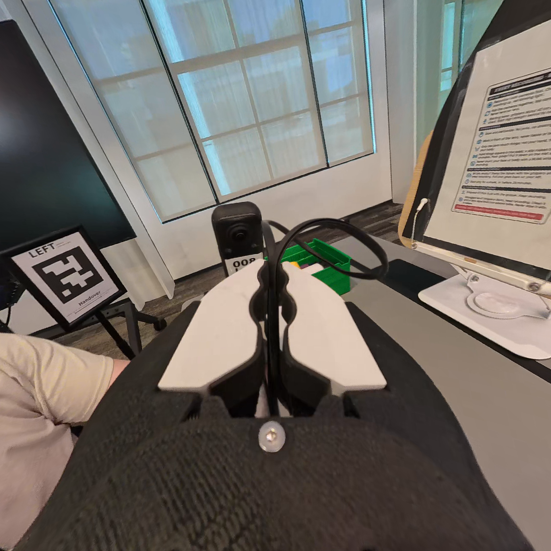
Does pixel column 34, row 41 or pixel column 223, row 232 sit farther from the camera?
The farther one is pixel column 34, row 41.

Guess how far pixel column 224, row 44 is from the lens.
Its depth is about 8 feet.

Does pixel column 236, row 99 sit beyond the 3.6 feet mark from the camera? Answer yes or no.
yes

From the camera's viewpoint, is pixel column 324, row 164 closer in than pixel column 316, row 389? Answer yes or no.
no

How much distance separates the camera from pixel column 345, row 250?
It's roughly 3 feet from the lens.

